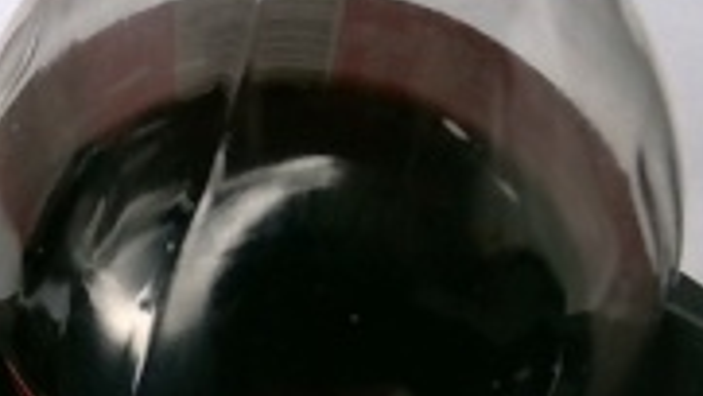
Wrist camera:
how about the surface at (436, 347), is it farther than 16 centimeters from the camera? no
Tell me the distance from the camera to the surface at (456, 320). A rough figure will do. The depth is 7 centimeters.
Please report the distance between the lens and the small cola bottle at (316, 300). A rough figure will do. 7 centimeters from the camera.
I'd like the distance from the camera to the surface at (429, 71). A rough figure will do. It's 7 centimeters away.
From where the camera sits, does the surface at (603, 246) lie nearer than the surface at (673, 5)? yes
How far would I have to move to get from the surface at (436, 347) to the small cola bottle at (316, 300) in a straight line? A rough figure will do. approx 1 centimeter
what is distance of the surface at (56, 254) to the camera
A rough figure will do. Depth: 7 centimeters.
